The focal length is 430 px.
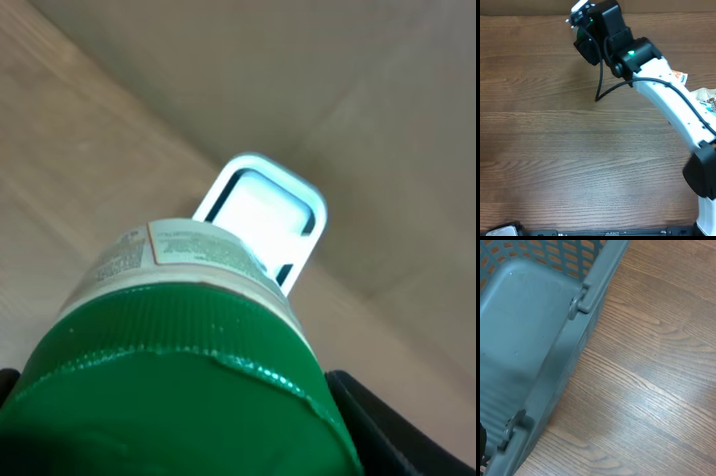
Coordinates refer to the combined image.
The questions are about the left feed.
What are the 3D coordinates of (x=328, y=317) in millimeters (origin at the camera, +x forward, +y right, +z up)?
(398, 79, -71)

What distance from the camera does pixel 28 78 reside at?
15.40 inches

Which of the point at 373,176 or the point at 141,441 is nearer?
the point at 141,441

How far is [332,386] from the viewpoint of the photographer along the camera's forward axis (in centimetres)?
8.9

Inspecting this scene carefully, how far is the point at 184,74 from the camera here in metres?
0.390

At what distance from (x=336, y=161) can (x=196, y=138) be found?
142 mm

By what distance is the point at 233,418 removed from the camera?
0.064 meters

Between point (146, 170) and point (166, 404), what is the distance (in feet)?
1.158

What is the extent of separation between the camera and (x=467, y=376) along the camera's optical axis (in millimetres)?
425

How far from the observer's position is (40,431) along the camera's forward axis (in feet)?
0.200

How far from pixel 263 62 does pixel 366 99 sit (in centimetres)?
8.3

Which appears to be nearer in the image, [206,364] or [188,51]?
[206,364]

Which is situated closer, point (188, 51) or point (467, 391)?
point (188, 51)

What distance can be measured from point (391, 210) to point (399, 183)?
28 mm

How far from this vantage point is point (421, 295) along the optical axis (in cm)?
40.8

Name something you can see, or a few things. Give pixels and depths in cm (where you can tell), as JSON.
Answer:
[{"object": "white scanner", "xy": [266, 210], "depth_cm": 32.1}, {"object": "white-labelled bottle", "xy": [180, 258]}]

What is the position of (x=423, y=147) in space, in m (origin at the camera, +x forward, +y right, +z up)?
(0.315, 0.126, 0.062)

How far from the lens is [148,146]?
0.407 meters
